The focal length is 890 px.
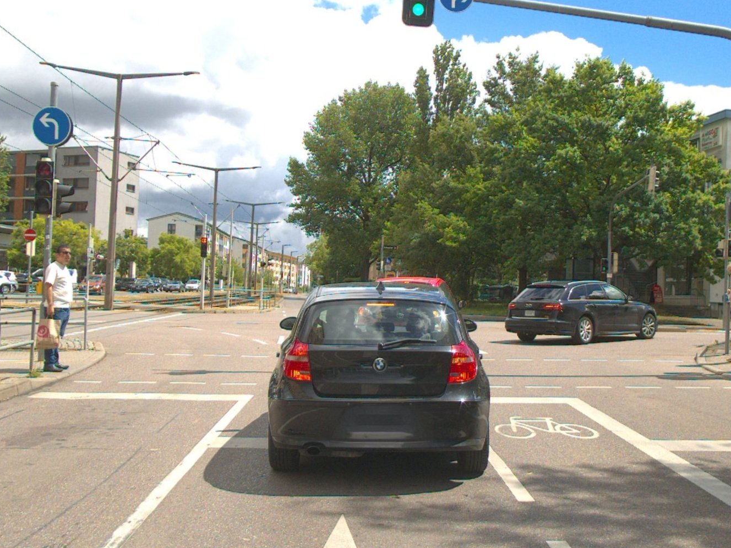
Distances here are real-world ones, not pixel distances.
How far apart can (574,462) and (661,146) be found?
35349 mm

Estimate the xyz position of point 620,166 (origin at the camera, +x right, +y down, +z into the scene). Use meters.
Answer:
(11.87, -4.78, 41.04)

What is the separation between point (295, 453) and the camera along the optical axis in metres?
6.62

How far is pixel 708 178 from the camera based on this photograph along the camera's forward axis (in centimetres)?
4368

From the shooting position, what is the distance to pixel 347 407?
20.1 feet

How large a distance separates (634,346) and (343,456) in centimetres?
1471

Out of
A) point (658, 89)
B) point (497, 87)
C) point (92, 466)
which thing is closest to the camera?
point (92, 466)

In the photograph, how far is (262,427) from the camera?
29.0 ft

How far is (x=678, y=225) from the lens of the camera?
39.9 m

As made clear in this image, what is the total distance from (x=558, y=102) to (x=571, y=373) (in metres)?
32.5

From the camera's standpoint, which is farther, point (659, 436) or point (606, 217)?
point (606, 217)

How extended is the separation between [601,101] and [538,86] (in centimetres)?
1111

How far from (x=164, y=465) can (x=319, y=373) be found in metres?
1.65

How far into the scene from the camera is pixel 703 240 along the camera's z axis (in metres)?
39.4

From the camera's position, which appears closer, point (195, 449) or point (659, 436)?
point (195, 449)

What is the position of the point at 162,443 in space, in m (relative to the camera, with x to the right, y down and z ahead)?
(-1.80, 1.44, 7.95)

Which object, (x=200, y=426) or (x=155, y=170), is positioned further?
(x=155, y=170)

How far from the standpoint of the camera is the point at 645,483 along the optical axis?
6.61 m

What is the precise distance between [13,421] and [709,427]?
709cm

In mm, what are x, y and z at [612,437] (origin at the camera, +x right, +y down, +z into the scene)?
(2353, 1476, 8389)

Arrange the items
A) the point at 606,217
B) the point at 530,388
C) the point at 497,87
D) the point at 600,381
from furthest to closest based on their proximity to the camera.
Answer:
the point at 497,87 > the point at 606,217 > the point at 600,381 > the point at 530,388

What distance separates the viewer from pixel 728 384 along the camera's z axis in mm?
12455

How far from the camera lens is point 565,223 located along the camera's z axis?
41.9m
